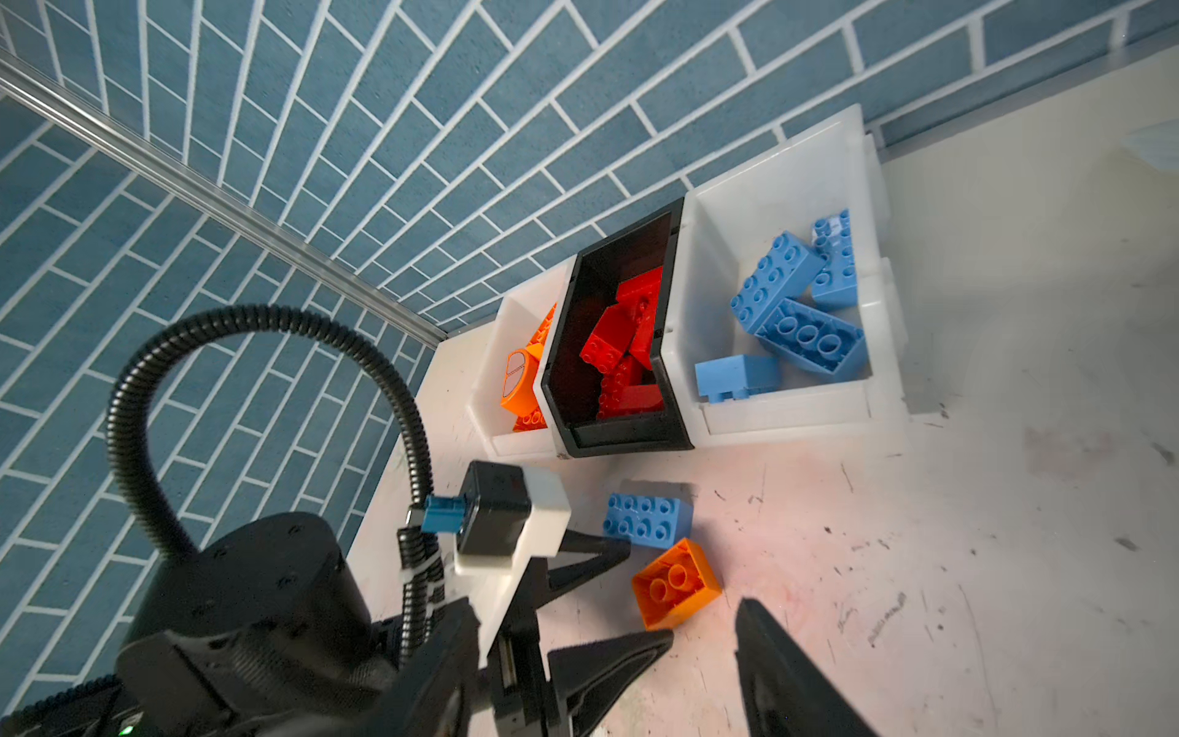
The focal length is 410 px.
Input: compared to the orange brick at pixel (677, 584), is the black bin at pixel (640, 247) farther from or closer to the camera?
Output: Farther.
Input: Going by the picture alone, is the orange brick at pixel (677, 584) up or down from the black bin at pixel (640, 247)? One word.
Output: Down.
Input: Left or right: in which direction does the light blue brick at pixel (788, 269) need to move to be horizontally centred, with the camera kept still?
Output: Left.
